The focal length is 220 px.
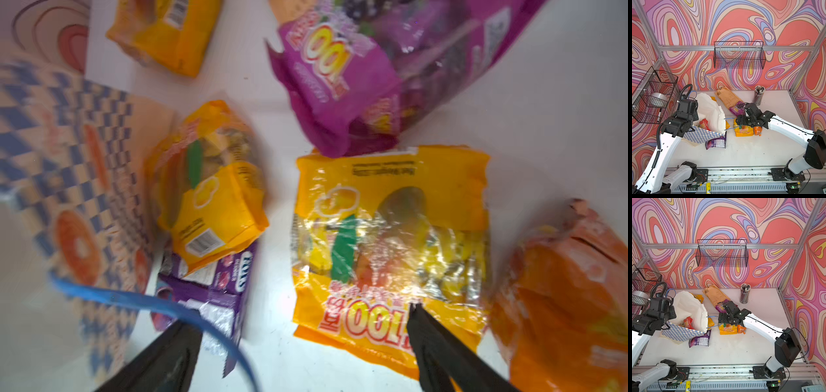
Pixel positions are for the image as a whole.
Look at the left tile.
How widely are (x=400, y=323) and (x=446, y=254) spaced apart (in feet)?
0.205

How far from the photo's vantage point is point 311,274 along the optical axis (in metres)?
0.193

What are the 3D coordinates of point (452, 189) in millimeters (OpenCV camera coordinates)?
(99, -3, 143)

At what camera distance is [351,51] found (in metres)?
0.156

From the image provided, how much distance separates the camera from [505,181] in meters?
0.182

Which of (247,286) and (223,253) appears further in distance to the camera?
(247,286)

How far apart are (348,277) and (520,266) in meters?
0.118

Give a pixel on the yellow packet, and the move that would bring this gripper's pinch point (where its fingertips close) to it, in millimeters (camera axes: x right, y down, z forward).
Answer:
(391,237), offset (69, -20, 72)

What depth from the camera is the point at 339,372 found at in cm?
23.1

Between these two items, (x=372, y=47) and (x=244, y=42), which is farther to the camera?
(x=244, y=42)

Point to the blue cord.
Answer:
(153, 302)

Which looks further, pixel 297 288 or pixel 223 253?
pixel 223 253

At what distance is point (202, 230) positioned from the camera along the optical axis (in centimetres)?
22.8

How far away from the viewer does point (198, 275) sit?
0.278 metres

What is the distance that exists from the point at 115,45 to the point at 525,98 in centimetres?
60.5

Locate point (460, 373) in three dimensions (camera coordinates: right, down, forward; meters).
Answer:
(0.047, 0.049, 0.064)

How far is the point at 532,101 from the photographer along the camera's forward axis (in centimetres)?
17.5

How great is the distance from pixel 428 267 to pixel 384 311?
48 millimetres

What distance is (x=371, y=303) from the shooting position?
17.9cm
